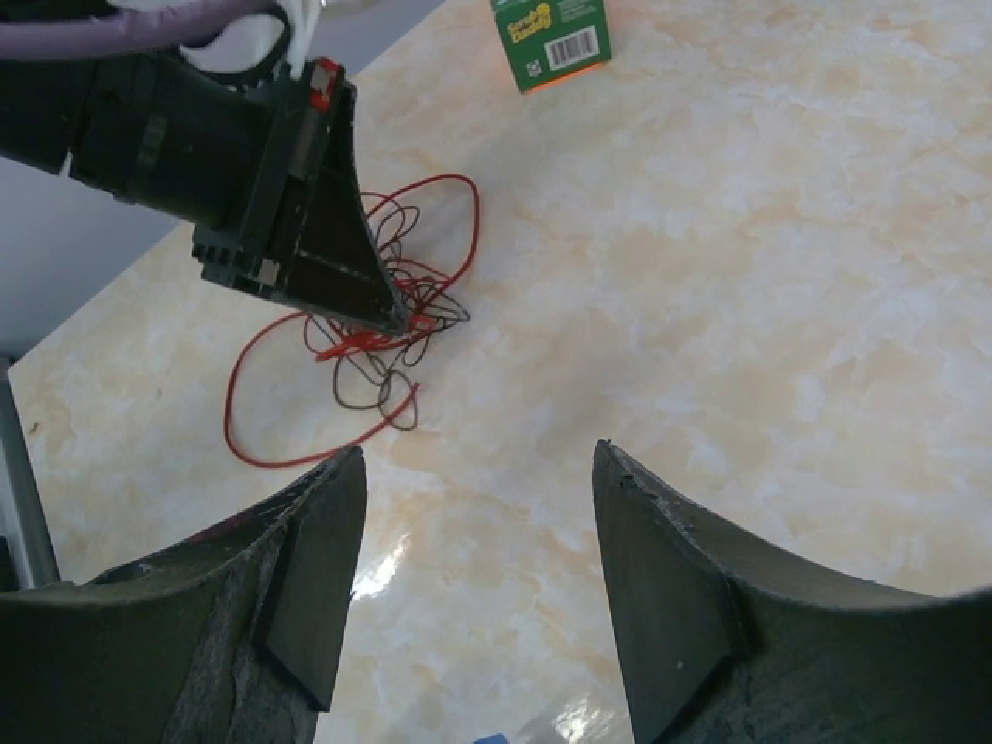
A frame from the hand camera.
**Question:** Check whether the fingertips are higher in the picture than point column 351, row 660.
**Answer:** yes

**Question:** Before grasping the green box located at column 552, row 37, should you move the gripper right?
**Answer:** yes

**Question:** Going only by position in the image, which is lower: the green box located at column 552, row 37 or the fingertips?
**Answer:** the fingertips

